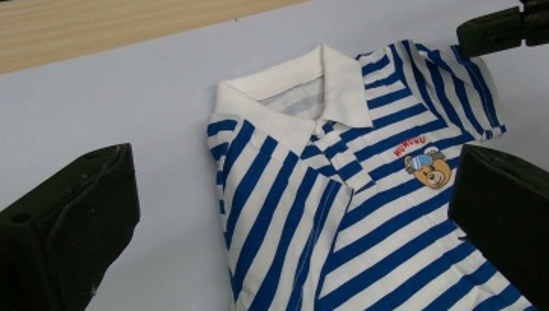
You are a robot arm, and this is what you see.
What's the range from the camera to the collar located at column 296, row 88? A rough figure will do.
27 cm from the camera.
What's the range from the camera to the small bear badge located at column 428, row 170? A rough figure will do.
27 cm from the camera.
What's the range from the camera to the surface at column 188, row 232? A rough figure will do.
20 cm from the camera.
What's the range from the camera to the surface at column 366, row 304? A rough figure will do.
21 cm from the camera.
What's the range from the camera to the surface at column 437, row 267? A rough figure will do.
23 cm from the camera.
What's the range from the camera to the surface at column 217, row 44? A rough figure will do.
28 cm from the camera.
